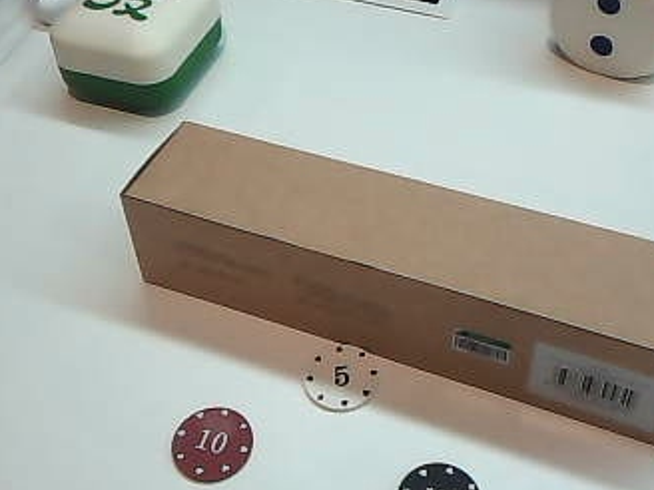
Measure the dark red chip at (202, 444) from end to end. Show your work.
Physical size ≈ 3.8 cm
Endpoints: (172, 444), (252, 444)
Apparent size = 252 − 172 = 80 px
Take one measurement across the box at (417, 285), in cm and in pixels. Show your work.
Physical size ≈ 9.0 cm
Endpoints: (398, 361), (443, 190)
Apparent size = √((443 − 398)² + (361 − 190)²) = 177 px
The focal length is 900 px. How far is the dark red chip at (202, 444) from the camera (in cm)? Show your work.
Depth = focal length × physical size / apparent size = 900 × 3.8 / 80 = 42.8 cm
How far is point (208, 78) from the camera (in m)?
0.635
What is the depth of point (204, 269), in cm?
47.6
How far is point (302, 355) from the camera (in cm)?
46.9
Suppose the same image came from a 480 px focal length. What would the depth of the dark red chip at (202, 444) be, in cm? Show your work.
Depth = focal length × physical size / apparent size = 480 × 3.8 / 80 = 22.8 cm
